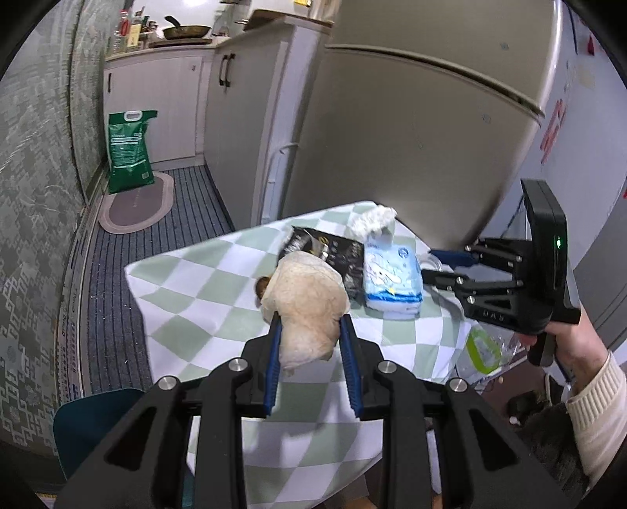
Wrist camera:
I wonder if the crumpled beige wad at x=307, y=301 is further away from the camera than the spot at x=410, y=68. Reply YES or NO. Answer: NO
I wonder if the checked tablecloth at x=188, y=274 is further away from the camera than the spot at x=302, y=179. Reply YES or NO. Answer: NO
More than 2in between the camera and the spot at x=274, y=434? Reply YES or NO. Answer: YES
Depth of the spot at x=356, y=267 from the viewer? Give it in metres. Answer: 0.207m
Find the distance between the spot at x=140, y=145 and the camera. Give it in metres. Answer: 0.875m
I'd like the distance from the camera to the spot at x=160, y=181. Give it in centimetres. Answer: 104.7cm
